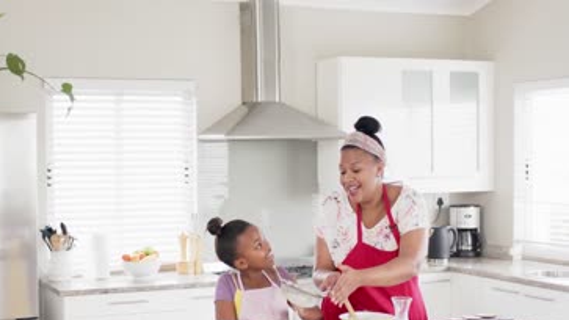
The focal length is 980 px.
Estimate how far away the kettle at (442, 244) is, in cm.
616.0
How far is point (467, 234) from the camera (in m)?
6.508
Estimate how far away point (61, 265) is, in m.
5.402
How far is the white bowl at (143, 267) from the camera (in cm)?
544.9
